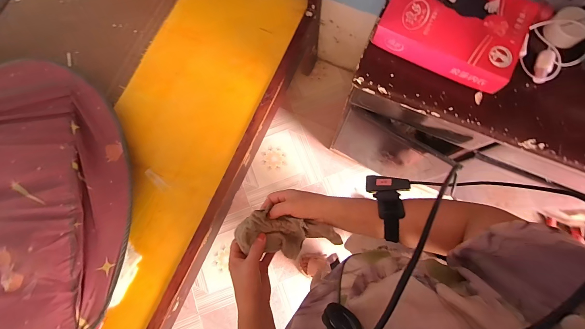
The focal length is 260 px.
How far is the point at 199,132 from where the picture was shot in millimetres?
1094

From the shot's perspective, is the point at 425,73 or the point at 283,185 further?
the point at 283,185

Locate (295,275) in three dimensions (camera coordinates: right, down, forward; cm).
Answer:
(1.4, 58.3, 138.6)

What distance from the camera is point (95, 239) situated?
97.4 centimetres

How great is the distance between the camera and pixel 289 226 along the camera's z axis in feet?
1.49

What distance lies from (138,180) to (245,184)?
1.901 ft

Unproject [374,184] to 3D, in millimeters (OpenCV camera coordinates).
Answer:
(139, 34, 445)

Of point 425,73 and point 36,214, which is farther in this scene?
point 36,214

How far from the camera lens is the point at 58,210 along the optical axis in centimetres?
113.9

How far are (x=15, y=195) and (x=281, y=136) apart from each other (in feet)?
3.88

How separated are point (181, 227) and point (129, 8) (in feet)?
3.63

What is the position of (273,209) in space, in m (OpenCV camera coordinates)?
(-0.033, 0.079, 0.462)

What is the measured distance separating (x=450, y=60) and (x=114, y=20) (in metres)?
1.47

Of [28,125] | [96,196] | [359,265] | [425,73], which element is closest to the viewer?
[359,265]

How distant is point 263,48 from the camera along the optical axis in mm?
1156

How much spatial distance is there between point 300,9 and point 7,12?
148.2 cm

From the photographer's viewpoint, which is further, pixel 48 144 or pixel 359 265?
pixel 48 144

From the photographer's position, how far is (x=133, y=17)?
4.158 feet

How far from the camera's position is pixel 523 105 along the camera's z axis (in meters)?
0.71

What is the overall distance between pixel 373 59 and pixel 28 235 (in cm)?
140.0

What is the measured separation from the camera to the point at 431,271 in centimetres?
25.2

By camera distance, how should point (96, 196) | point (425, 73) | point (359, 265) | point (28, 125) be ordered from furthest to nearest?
1. point (28, 125)
2. point (96, 196)
3. point (425, 73)
4. point (359, 265)

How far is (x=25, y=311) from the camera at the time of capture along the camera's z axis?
1.03 m
